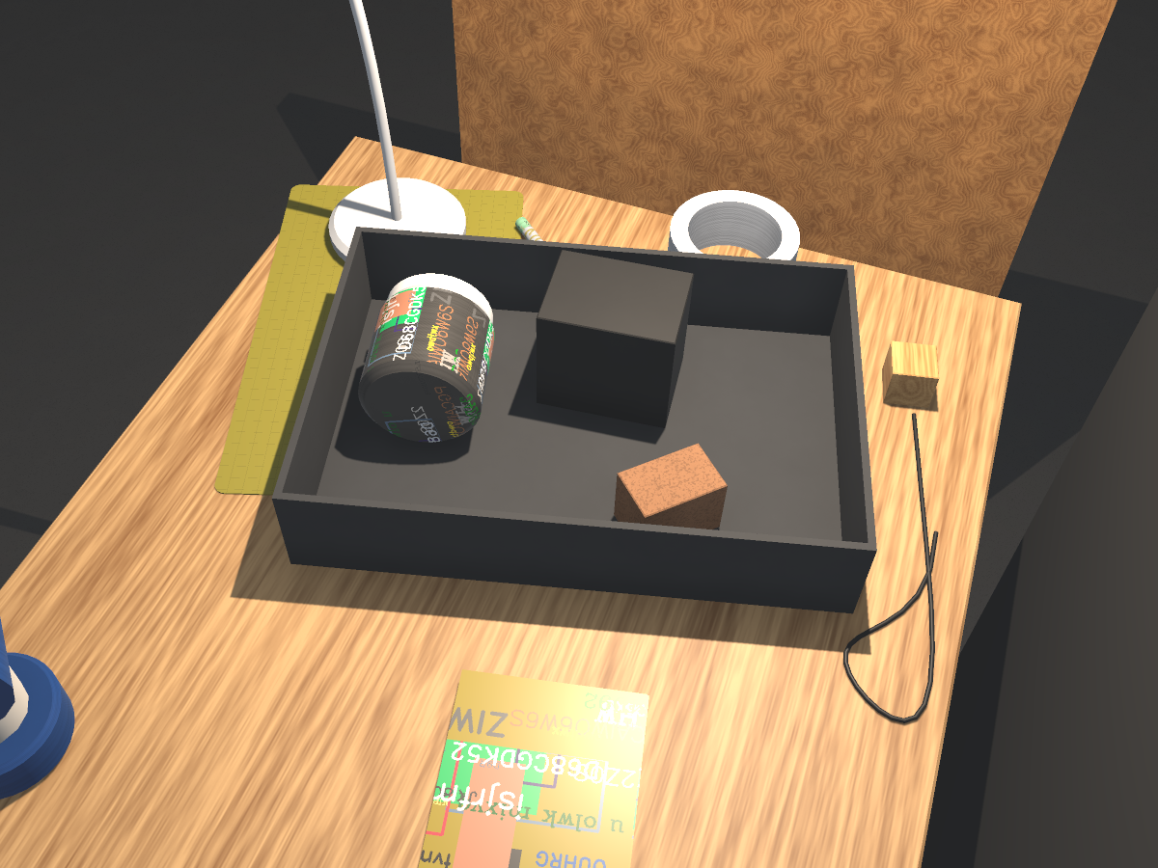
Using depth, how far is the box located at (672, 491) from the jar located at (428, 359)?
18.7 centimetres
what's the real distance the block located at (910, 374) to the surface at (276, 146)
175.3 centimetres
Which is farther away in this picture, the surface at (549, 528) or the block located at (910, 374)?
the block located at (910, 374)
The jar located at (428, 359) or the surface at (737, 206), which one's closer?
the jar located at (428, 359)
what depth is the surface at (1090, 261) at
220.1 centimetres
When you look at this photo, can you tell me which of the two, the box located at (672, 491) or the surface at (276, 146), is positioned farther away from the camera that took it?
the surface at (276, 146)
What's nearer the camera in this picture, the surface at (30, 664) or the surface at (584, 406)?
the surface at (30, 664)
